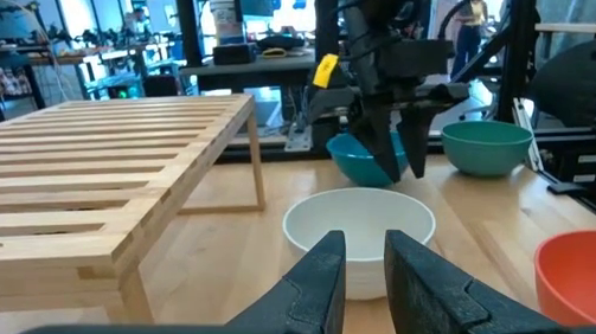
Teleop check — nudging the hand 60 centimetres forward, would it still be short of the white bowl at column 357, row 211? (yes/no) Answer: no
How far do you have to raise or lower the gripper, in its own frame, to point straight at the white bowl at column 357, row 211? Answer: 12.6 centimetres down
